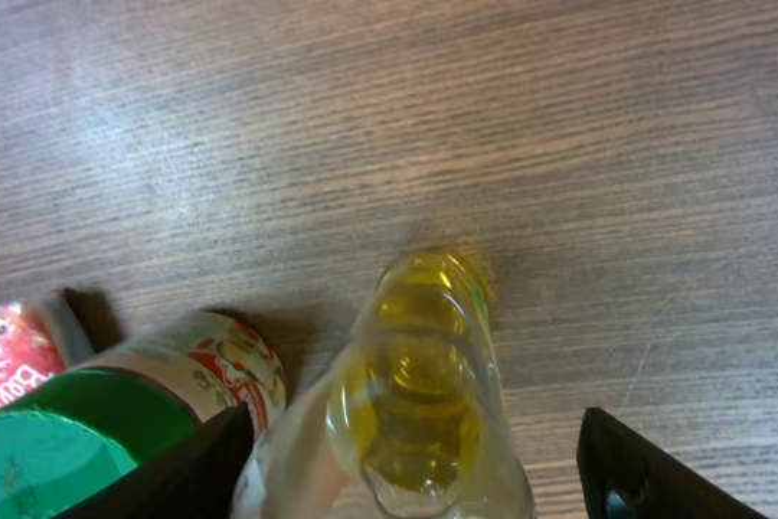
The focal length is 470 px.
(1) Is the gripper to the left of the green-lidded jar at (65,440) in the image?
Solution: Nope.
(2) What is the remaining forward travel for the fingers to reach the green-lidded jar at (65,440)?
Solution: 1.4cm.
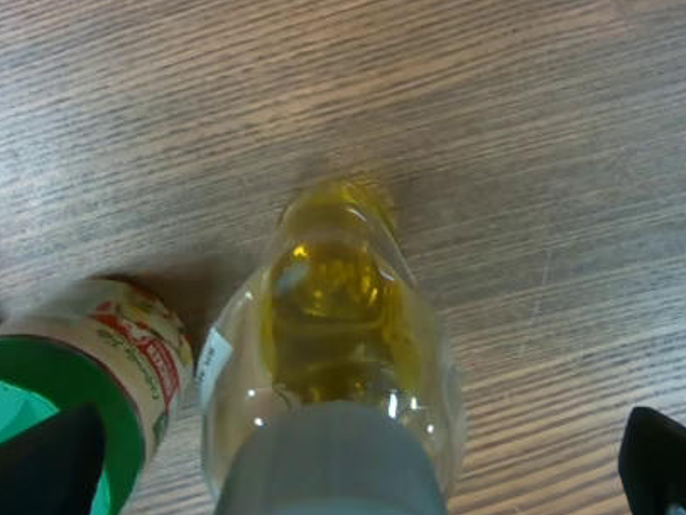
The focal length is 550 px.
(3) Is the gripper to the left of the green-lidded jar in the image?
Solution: Nope.
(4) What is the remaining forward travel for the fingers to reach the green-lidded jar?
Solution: 5.8cm.
